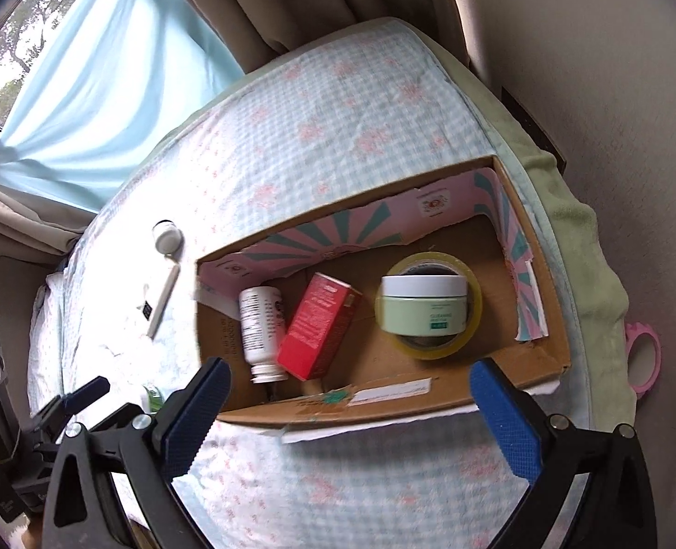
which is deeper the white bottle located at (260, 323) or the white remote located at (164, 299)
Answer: the white remote
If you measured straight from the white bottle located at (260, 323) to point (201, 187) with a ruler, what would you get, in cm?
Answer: 33.3cm
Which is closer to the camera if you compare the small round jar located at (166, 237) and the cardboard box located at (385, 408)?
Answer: the cardboard box
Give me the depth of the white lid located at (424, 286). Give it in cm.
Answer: 19.6cm
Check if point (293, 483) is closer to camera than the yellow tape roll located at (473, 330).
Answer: no
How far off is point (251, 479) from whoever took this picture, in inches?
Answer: 12.0in
